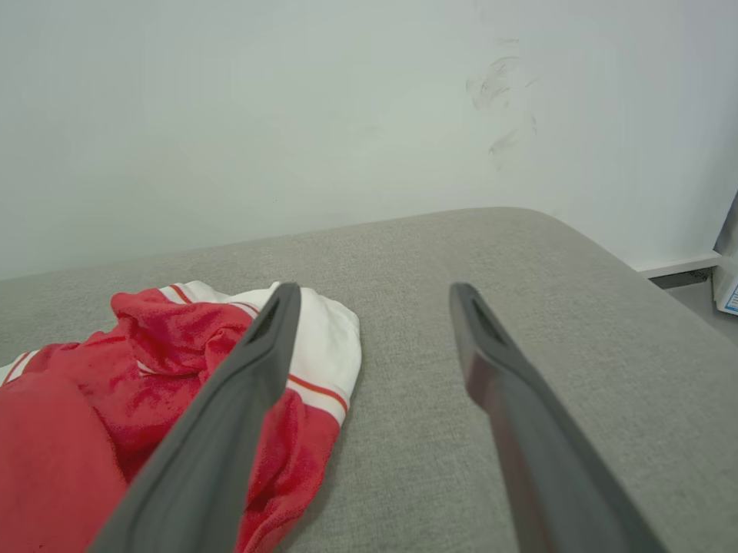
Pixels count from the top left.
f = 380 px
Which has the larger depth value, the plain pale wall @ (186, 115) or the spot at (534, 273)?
That would be the plain pale wall @ (186, 115).

